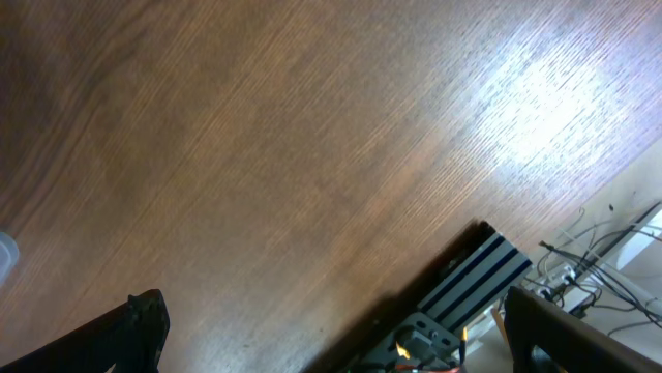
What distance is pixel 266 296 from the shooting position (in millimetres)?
334

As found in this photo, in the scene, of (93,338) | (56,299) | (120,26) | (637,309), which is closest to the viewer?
(93,338)

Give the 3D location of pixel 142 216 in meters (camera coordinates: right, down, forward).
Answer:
(-0.166, 0.027, 0.298)

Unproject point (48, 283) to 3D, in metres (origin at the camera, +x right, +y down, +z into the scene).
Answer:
(-0.268, 0.094, 0.318)

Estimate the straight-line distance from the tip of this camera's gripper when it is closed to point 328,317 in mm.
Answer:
273

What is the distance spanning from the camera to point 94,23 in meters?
0.24

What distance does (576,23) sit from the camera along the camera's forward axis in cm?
25.8

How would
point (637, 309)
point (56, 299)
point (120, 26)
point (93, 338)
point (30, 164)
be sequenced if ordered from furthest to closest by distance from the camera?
point (637, 309) > point (56, 299) > point (30, 164) > point (120, 26) > point (93, 338)

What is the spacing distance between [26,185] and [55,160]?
0.04m

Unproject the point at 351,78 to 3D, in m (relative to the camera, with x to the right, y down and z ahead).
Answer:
(0.018, -0.084, 0.265)

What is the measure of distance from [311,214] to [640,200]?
59.07 inches

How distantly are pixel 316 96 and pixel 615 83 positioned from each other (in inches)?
9.81

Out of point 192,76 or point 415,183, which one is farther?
point 415,183

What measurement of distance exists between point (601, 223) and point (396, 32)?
1.43 m

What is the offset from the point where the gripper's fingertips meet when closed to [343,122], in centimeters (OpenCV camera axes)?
(1.3, -8.6, 18.2)

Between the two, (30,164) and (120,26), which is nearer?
(120,26)

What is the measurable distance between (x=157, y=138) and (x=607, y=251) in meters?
1.61

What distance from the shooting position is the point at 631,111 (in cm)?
28.6

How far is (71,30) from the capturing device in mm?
245

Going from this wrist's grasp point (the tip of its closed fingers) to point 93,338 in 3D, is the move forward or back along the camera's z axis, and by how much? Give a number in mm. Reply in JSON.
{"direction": "back", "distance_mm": 27}

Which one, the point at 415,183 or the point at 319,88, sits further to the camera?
the point at 415,183

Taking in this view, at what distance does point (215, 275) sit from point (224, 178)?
0.10m

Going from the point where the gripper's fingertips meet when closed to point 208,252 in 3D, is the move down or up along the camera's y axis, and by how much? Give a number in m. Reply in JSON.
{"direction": "down", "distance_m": 0.028}

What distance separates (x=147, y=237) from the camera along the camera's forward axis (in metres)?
0.31

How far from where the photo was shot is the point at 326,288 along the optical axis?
334 millimetres

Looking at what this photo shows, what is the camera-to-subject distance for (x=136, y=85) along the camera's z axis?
26.0cm

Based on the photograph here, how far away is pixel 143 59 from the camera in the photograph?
0.831 feet
